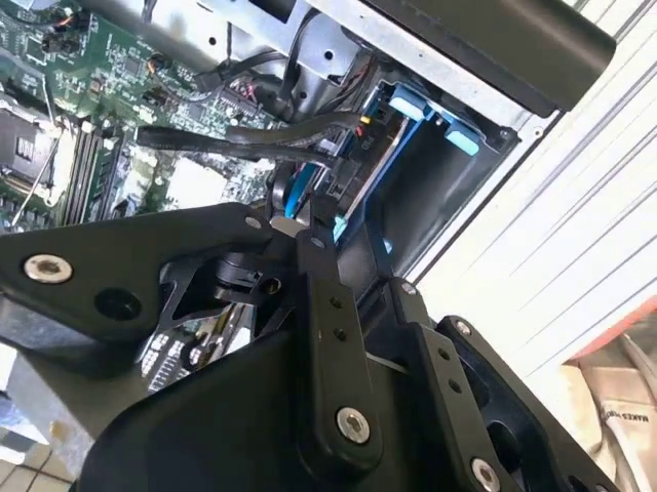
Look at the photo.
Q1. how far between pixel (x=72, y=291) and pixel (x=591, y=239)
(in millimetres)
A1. approx. 430 millimetres

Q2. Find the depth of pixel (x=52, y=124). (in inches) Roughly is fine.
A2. approx. 14 inches

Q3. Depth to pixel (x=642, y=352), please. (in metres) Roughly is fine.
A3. approx. 0.62 metres

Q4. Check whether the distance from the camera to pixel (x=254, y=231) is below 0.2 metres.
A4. yep

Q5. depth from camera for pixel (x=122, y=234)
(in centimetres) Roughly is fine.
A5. approx. 8 centimetres

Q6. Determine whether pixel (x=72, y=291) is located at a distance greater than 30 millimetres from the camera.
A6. yep

